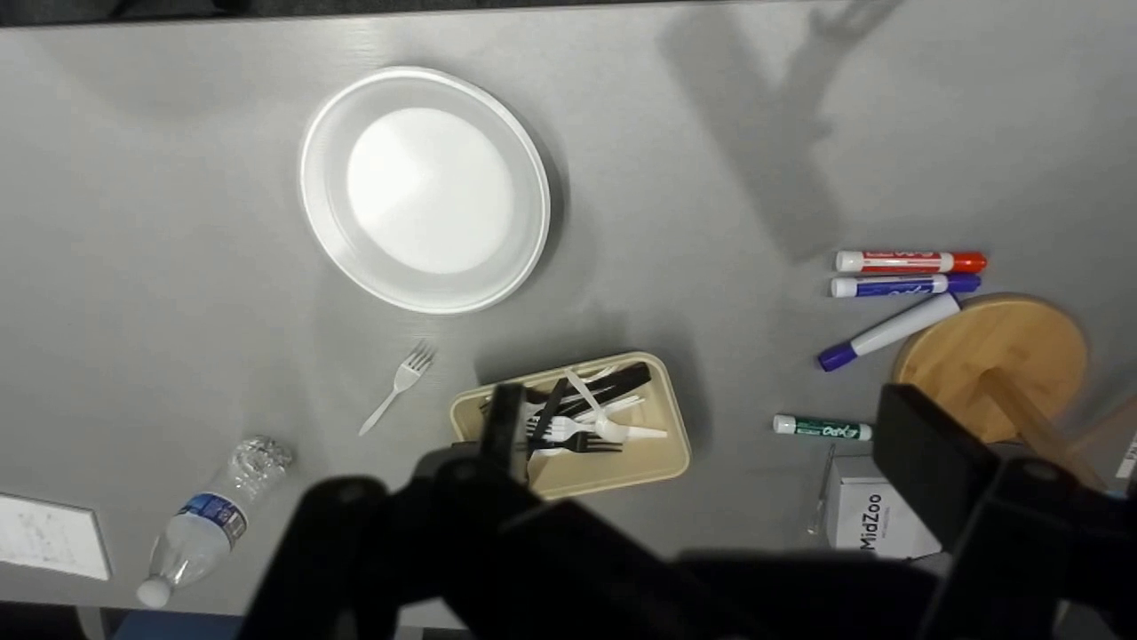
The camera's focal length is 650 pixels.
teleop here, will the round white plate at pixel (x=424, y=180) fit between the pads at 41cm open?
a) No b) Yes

b) Yes

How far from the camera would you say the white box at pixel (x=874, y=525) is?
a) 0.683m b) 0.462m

a) 0.683m

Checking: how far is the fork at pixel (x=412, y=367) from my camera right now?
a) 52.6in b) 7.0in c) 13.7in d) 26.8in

d) 26.8in

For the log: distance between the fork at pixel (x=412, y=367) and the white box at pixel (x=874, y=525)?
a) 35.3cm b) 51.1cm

b) 51.1cm

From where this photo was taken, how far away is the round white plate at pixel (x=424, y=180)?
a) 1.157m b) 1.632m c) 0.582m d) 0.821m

c) 0.582m

